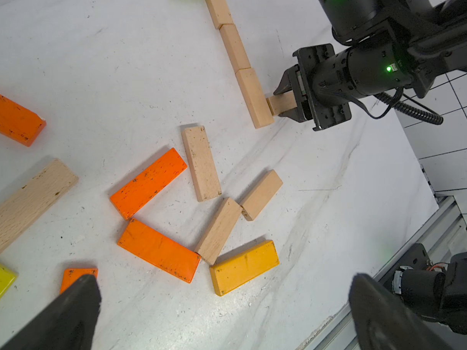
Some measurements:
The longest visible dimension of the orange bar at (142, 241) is 9 cm.
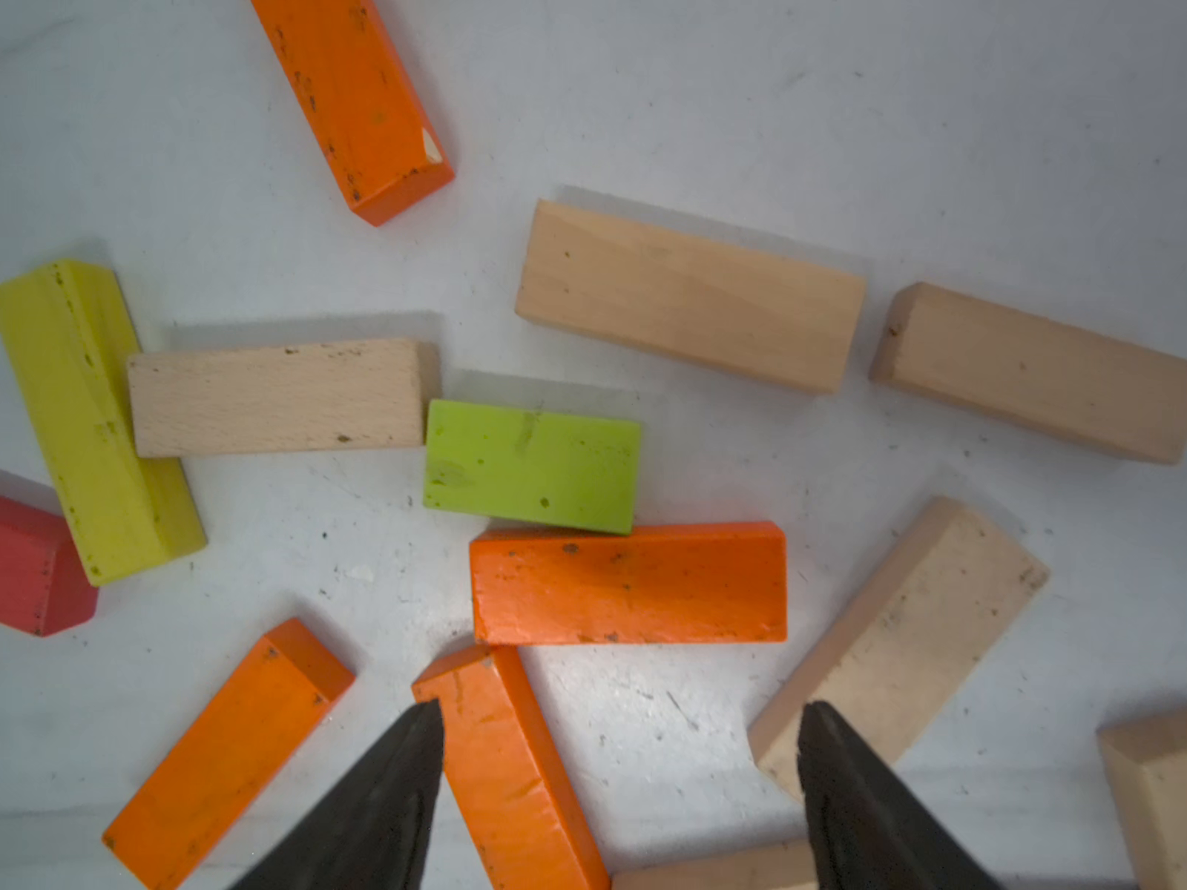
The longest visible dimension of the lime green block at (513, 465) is 6 cm.
